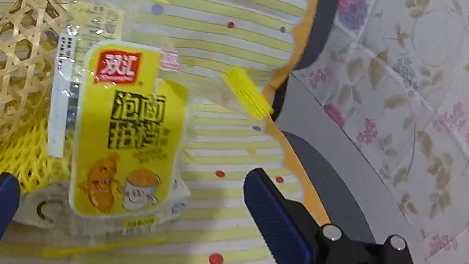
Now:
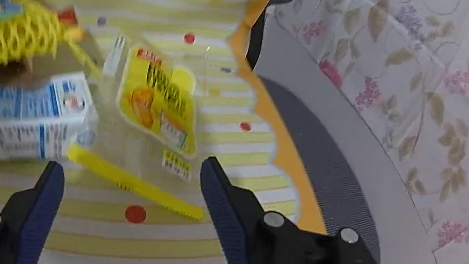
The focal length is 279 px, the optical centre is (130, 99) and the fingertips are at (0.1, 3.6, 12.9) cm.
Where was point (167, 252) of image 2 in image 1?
out of view
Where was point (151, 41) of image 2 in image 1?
[193, 105]
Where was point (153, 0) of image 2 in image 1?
[198, 70]
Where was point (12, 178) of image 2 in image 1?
[124, 247]
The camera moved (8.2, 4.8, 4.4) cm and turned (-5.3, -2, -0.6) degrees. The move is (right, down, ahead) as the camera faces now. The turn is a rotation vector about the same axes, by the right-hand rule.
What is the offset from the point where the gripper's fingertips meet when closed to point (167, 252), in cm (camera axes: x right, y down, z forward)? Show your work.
Match in image 1: out of view, so can't triangulate
Depth by eye ≈ 16.6 cm
Right of the camera ≈ 2.5 cm
Down from the camera ≈ 10.3 cm
Offset = (right, down, depth) - fingertips = (2.5, 10.3, 16.6) - (0.1, 3.6, 12.9) = (2.4, 6.7, 3.7) cm
Is that point where the fingertips would close? no
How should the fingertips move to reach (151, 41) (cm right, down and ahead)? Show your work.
Match in image 1: (193, 105)
Lens distortion: small
Corrected for the turn = (193, 105) rotated by (5.3, 2, 0.6) degrees = (204, 80)
Parallax in x = 204 - 151 = 53 px
Pixels from centre = 204 - 130 = 74 px
Depth = (focal length * move right - pixels from centre * move ahead) / parallax = (279 * 8.2 - 74 * 4.4) / 53 = (2287.8 - 325.6) / 53 = 1962.2 / 53 = 37.0 cm
Right of the camera = (x - centre x) * depth / focal length = (151 - 130) * 37.0 / 279 = 2.8 cm
Down from the camera = (y - centre y) * depth / focal length = (41 - 99) * 37.0 / 279 = -7.7 cm
Offset = (right, down, depth) - fingertips = (2.8, -7.7, 37.0) - (0.1, 3.6, 12.9) = (2.7, -11.3, 24.1) cm
Is that point where the fingertips would close? no
